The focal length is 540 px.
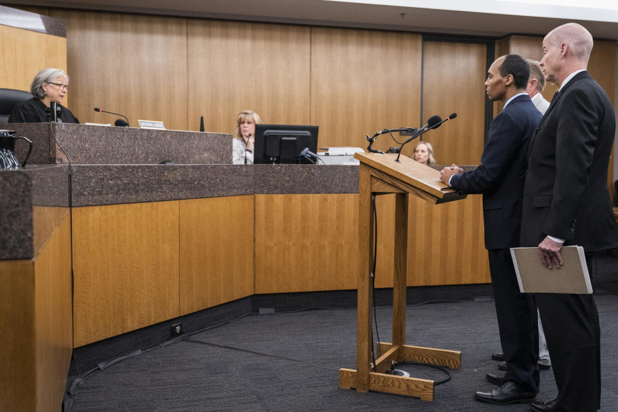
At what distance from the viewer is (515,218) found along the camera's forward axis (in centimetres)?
242

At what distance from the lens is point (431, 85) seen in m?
7.39

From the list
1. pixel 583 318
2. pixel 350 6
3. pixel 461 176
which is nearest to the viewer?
pixel 583 318

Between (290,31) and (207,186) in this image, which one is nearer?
(207,186)

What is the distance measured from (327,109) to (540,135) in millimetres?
5012

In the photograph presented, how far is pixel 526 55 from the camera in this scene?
7.23 m

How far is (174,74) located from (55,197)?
494 centimetres

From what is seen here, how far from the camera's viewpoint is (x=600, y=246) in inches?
80.4

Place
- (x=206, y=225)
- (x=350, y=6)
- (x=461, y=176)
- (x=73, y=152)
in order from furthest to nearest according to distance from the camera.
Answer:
(x=350, y=6) → (x=206, y=225) → (x=73, y=152) → (x=461, y=176)

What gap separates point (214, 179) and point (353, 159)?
61.2 inches

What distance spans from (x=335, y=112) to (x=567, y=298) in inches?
208

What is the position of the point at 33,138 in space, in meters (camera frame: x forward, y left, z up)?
(2.80, 1.42, 0.35)

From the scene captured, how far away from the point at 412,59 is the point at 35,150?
552 cm

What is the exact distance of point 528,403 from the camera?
8.04ft

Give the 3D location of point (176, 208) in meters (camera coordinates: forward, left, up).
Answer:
(3.28, 0.80, -0.02)

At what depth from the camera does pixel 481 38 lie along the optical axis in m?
7.45

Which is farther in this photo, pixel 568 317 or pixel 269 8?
pixel 269 8

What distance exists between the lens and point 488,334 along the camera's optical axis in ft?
11.6

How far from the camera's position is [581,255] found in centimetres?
197

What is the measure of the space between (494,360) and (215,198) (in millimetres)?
1962

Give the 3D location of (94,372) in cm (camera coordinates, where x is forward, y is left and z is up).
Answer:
(280, 110, -86)

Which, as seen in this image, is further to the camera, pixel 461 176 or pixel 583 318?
pixel 461 176

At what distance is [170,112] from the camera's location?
257 inches
